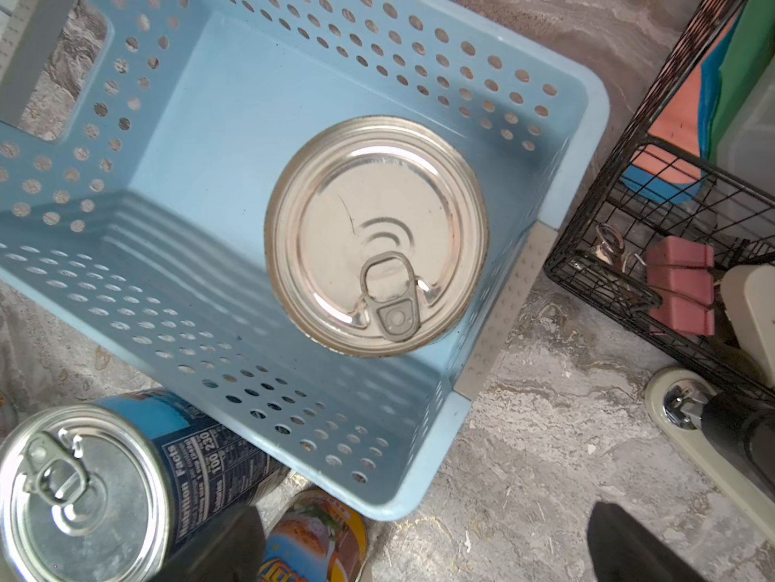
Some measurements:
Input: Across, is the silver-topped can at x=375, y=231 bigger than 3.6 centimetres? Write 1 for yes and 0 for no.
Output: 1
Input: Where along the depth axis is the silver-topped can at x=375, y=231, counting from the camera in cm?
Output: 14.1 centimetres
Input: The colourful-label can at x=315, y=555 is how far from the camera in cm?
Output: 19.3 centimetres
